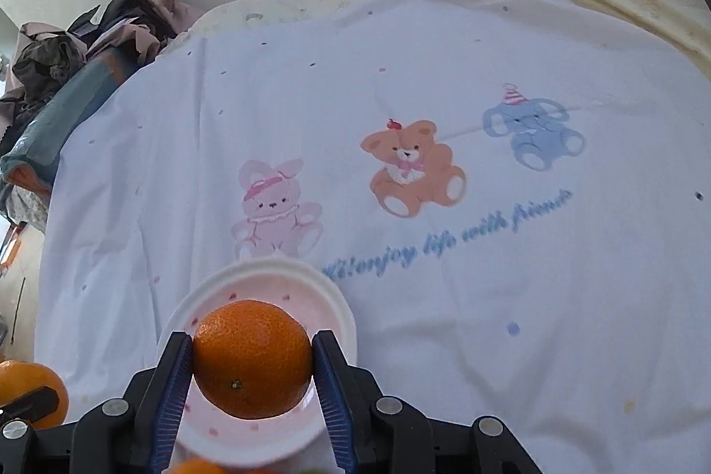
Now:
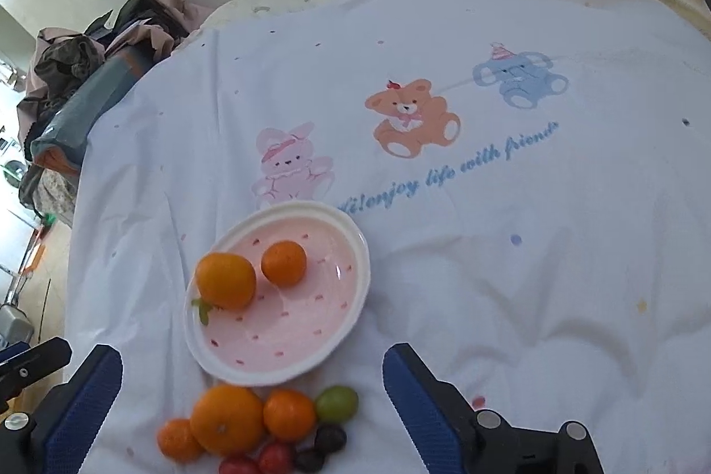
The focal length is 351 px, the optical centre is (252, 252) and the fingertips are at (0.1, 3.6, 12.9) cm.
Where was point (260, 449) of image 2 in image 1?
out of view
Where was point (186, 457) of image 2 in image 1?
out of view
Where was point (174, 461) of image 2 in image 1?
out of view
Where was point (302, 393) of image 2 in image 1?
out of view
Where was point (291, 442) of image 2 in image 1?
out of view
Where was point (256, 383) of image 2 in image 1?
[230, 461]
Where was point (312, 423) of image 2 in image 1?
out of view
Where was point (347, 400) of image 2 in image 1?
out of view
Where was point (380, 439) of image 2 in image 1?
out of view
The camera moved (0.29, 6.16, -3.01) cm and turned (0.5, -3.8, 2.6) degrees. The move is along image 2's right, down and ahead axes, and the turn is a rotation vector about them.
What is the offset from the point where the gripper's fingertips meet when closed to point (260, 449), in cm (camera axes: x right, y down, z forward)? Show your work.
Match in image 1: out of view, so can't triangulate
Depth by eye ~ 25.1 cm
Right of the camera ~ 0.7 cm
Down from the camera ~ 16.0 cm
From the fingertips = (right, down, depth) - fingertips = (0.7, 16.0, 25.1) - (0.1, 3.6, 12.9) = (0.6, 12.4, 12.2) cm
Between the fingers? no
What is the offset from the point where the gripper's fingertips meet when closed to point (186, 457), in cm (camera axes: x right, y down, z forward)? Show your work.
Match in image 1: out of view, so can't triangulate
Depth by eye ~ 26.6 cm
Right of the camera ~ -5.8 cm
Down from the camera ~ 18.1 cm
From the fingertips = (right, down, depth) - fingertips = (-5.8, 18.1, 26.6) - (0.1, 3.6, 12.9) = (-5.9, 14.5, 13.7) cm
Between the fingers? no
